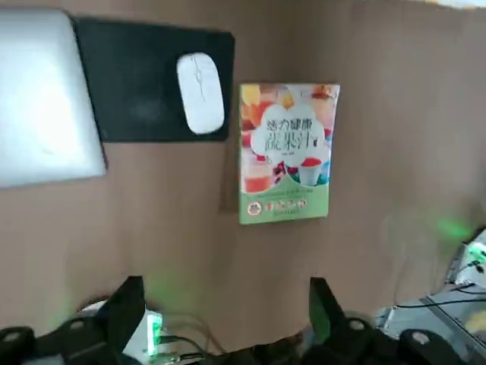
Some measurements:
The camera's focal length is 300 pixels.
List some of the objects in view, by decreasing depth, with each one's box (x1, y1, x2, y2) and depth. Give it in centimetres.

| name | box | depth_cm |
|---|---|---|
| colorful book | [239, 84, 339, 224] | 50.2 |
| white computer mouse | [177, 52, 224, 135] | 41.5 |
| black mouse pad | [74, 17, 235, 142] | 39.9 |
| silver laptop | [0, 8, 106, 187] | 39.6 |

